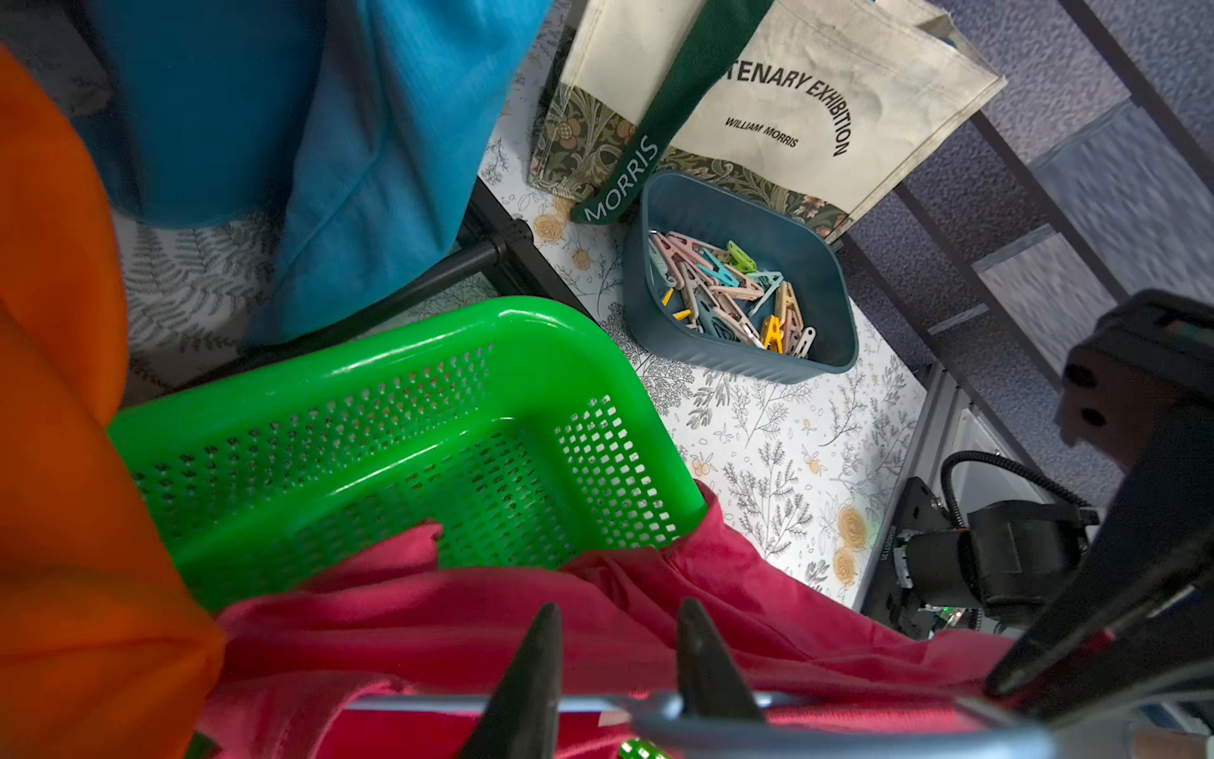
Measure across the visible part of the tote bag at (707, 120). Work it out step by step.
True size ≈ 36.9 cm
Edges: (537, 120), (964, 120)
Size in the image = 964 − 537 = 427 px
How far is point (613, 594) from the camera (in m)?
0.242
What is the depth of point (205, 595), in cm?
20.9
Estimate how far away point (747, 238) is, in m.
0.457
